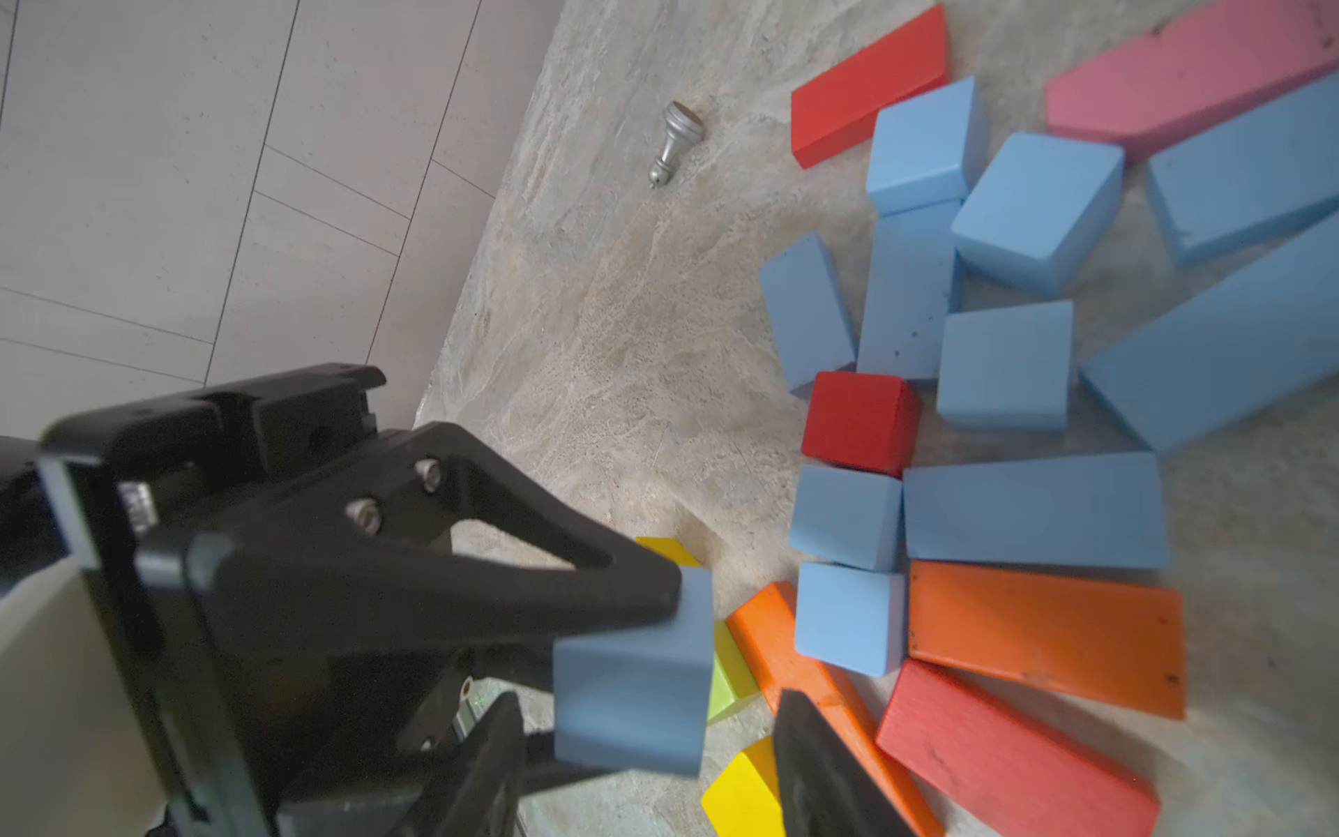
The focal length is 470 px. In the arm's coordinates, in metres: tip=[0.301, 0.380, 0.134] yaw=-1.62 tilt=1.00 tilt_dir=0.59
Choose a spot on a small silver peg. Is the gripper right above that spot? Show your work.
Small silver peg: at (678, 142)
Where the gripper would land: (652, 712)
Error right in the picture ≈ -0.071 m, ignoring height (the point only appears right of the landing spot because of the viewpoint)
Error up in the picture ≈ 0.263 m
Picture right, in the arm's axes = (cos(yaw), sin(yaw)) = (cos(-1.62), sin(-1.62)) = (-0.049, -0.999)
Picture up, in the arm's axes = (-sin(yaw), cos(yaw)) = (0.999, -0.049)
Move = error right * picture right + error up * picture up = -0.071 * (-0.049, -0.999) + 0.263 * (0.999, -0.049) = (0.266, 0.058) m
Target = tip + move = (0.301, 0.380) + (0.266, 0.058) = (0.567, 0.438) m
Length of the move = sqrt(0.266^2 + 0.058^2) = 0.272 m
Lined up (within 0.02 m)? 0.272 >= 0.02, so no
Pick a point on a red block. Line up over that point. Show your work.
Red block: at (860, 425)
Where the gripper would land: (652, 712)
Error right in the picture ≈ 0.018 m
Error up in the picture ≈ 0.074 m
Picture right, in the arm's axes = (cos(yaw), sin(yaw)) = (cos(-1.62), sin(-1.62)) = (-0.049, -0.999)
Picture up, in the arm's axes = (-sin(yaw), cos(yaw)) = (0.999, -0.049)
Move = error right * picture right + error up * picture up = 0.018 * (-0.049, -0.999) + 0.074 * (0.999, -0.049) = (0.073, -0.022) m
Target = tip + move = (0.301, 0.380) + (0.073, -0.022) = (0.374, 0.358) m
Length of the move = sqrt(0.073^2 + (-0.022)^2) = 0.076 m
Lined up before moving (within 0.02 m)? 0.076 >= 0.02, so no
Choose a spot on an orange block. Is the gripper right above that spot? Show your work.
Orange block: at (1044, 638)
Where the gripper would land: (652, 712)
Error right in the picture ≈ 0.057 m
Error up in the picture ≈ 0.011 m
Picture right, in the arm's axes = (cos(yaw), sin(yaw)) = (cos(-1.62), sin(-1.62)) = (-0.049, -0.999)
Picture up, in the arm's axes = (-sin(yaw), cos(yaw)) = (0.999, -0.049)
Move = error right * picture right + error up * picture up = 0.057 * (-0.049, -0.999) + 0.011 * (0.999, -0.049) = (0.008, -0.057) m
Target = tip + move = (0.301, 0.380) + (0.008, -0.057) = (0.309, 0.323) m
Length of the move = sqrt(0.008^2 + (-0.057)^2) = 0.058 m
Lined up (within 0.02 m)? 0.058 >= 0.02, so no
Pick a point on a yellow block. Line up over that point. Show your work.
Yellow block: at (743, 792)
Where the gripper would land: (652, 712)
Error right in the picture ≈ -0.039 m, ignoring height (the point only appears right of the landing spot because of the viewpoint)
Error up in the picture ≈ -0.045 m
Picture right, in the arm's axes = (cos(yaw), sin(yaw)) = (cos(-1.62), sin(-1.62)) = (-0.049, -0.999)
Picture up, in the arm's axes = (-sin(yaw), cos(yaw)) = (0.999, -0.049)
Move = error right * picture right + error up * picture up = -0.039 * (-0.049, -0.999) + (-0.045) * (0.999, -0.049) = (-0.043, 0.041) m
Target = tip + move = (0.301, 0.380) + (-0.043, 0.041) = (0.258, 0.421) m
Length of the move = sqrt((-0.043)^2 + 0.041^2) = 0.059 m
Lined up before moving (within 0.02 m)? 0.059 >= 0.02, so no
